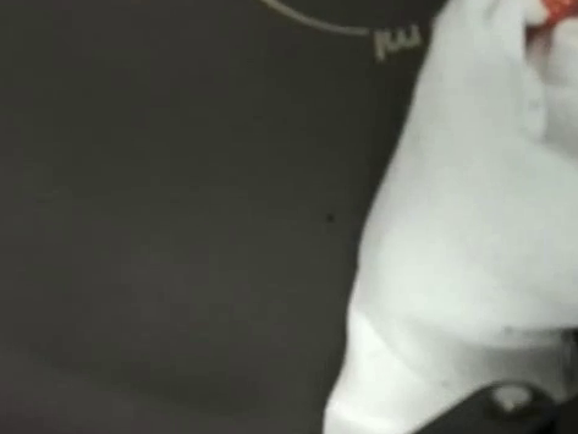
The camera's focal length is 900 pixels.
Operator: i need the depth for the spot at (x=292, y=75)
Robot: 16.1cm.
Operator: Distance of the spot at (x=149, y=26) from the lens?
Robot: Approximately 15.8cm.
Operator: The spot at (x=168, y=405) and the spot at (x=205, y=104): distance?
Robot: About 7.0cm, straight-line.
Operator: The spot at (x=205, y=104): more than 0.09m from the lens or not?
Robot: yep
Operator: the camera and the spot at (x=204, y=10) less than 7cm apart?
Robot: nope
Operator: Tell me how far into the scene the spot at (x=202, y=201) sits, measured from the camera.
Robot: Its depth is about 17.4cm.
